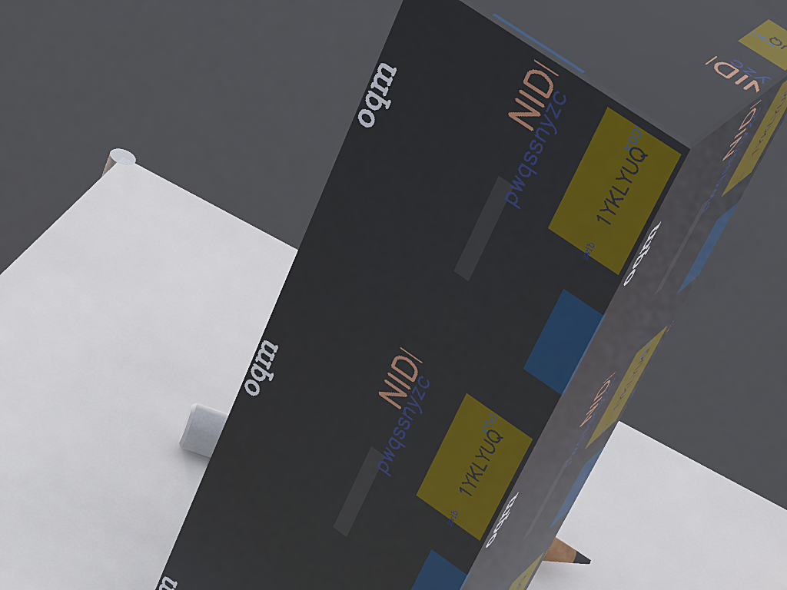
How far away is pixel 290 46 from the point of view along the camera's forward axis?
12.361 feet

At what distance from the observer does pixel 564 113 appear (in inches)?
18.58

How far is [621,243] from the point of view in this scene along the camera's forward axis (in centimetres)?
47.6

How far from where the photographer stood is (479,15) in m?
0.474

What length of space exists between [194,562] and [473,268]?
119 millimetres

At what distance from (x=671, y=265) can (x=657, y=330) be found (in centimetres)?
3.7

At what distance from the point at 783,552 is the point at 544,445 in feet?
0.792

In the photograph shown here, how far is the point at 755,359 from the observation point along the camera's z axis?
139.15 inches

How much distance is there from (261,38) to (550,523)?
3.216 m

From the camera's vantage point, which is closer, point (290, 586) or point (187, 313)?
point (290, 586)

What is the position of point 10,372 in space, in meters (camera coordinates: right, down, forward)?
(-0.108, 0.022, 0.670)

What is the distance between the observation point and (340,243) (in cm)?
51.2

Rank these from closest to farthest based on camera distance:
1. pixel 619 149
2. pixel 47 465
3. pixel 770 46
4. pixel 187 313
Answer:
pixel 619 149 → pixel 770 46 → pixel 47 465 → pixel 187 313

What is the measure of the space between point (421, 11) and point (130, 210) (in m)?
0.288

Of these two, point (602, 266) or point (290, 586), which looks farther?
point (290, 586)

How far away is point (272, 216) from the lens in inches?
132.90

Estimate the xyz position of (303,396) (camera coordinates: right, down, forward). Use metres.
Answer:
(-0.020, 0.023, 0.532)

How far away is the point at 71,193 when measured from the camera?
324.4 cm

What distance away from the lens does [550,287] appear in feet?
1.603

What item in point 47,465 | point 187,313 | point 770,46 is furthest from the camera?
point 187,313

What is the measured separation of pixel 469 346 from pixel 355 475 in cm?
4.8

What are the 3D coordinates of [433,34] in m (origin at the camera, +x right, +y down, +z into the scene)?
(0.008, -0.053, 0.481)

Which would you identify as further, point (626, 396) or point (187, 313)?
point (187, 313)
